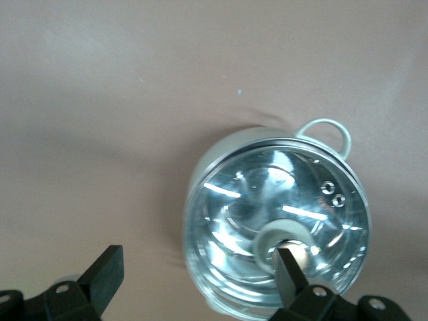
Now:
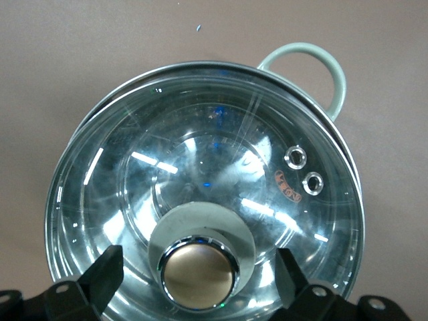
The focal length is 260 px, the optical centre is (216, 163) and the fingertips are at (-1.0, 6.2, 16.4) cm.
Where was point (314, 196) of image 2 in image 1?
[339, 207]
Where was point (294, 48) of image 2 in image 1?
[319, 122]
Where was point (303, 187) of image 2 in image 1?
[332, 203]
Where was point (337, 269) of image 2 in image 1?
[354, 246]
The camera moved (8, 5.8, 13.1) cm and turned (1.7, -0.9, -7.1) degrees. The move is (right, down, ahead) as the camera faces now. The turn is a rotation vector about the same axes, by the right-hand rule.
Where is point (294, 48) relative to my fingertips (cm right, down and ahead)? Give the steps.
In image 1: (319, 122)
Lens distortion: small
With the camera's turn undone = (319, 122) rotated by (-1.7, 0.9, 7.1) degrees = (327, 143)
Parallax in y = 143 - 48 = 95 px
Pixels from centre = 143 - 163 = -20 px
Depth = (focal length * move down - pixels from centre * move ahead) / parallax = (260 * 5.8 - (-20) * 13.1) / 95 = (1508 - (-262)) / 95 = 1770 / 95 = 18.6 cm
Right of the camera = (x - centre x) * depth / focal length = (294 - 216) * 18.6 / 260 = 5.6 cm
Down from the camera = (y - centre y) * depth / focal length = (48 - 163) * 18.6 / 260 = -8.2 cm
Offset = (right, down, depth) - fingertips = (5.6, -8.2, 18.6) - (-1.0, 6.2, 16.4) = (6.6, -14.4, 2.2) cm
Would the fingertips close on that exact spot? no
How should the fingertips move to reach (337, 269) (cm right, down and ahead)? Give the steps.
In image 1: (354, 246)
Lens distortion: small, but there's too little parallax to triangulate reliably
Depth ~ 20.4 cm
Right of the camera = (x - centre x) * depth / focal length = (337 - 216) * 20.4 / 260 = 9.5 cm
Down from the camera = (y - centre y) * depth / focal length = (269 - 163) * 20.4 / 260 = 8.3 cm
Offset = (right, down, depth) - fingertips = (9.5, 8.3, 20.4) - (-1.0, 6.2, 16.4) = (10.5, 2.1, 4.0) cm
Would the fingertips close on that exact spot? no
